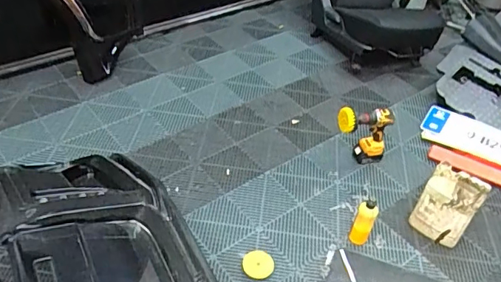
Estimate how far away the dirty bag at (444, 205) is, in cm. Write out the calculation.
Opposite edges: (466, 172), (431, 239)
True size: about 24.9 cm
Apparent size = sqrt((466 - 431)^2 + (239 - 172)^2) = 76 px
Focal length: about 490 px
Depth = focal length * true size / apparent size = 490 * 24.9 / 76 = 160.5 cm
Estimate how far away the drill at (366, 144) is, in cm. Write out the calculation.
Opposite edges: (376, 108), (376, 161)
True size: about 20.6 cm
Apparent size = 161 - 108 = 53 px
Depth = focal length * true size / apparent size = 490 * 20.6 / 53 = 190.5 cm
